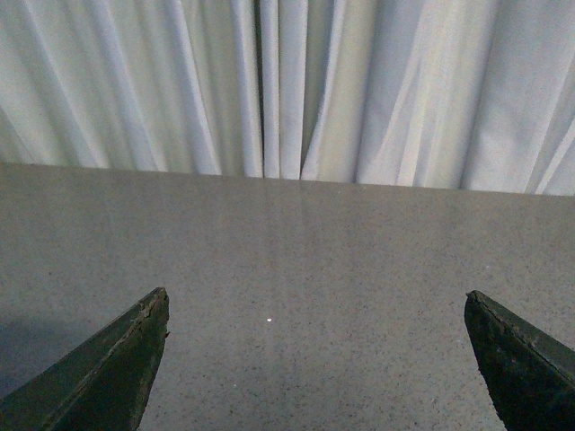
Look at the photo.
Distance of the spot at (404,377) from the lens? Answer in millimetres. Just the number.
328
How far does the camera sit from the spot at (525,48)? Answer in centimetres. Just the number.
48.1
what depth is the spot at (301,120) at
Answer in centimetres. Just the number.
61.3
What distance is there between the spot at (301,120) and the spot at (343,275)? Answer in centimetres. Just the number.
29.3
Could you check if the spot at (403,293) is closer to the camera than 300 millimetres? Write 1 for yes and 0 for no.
0
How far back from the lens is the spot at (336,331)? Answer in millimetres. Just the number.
375
